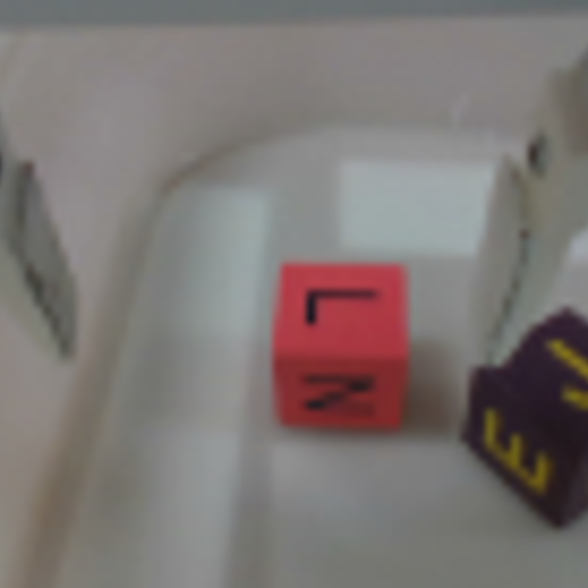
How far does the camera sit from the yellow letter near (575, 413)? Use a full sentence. In this image, the depth of the yellow letter near (575, 413) is roughly 21.4 cm.
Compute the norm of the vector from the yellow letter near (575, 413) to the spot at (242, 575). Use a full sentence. The direct distance between the yellow letter near (575, 413) and the spot at (242, 575) works out to 9.2 cm.
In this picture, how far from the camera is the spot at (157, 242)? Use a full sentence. The range from the camera to the spot at (157, 242) is 30.9 cm.
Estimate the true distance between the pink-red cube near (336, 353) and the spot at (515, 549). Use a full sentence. The estimated distance from the spot at (515, 549) to the pink-red cube near (336, 353) is 6.9 cm.
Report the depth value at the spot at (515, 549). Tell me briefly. The spot at (515, 549) is at a depth of 23.0 cm.
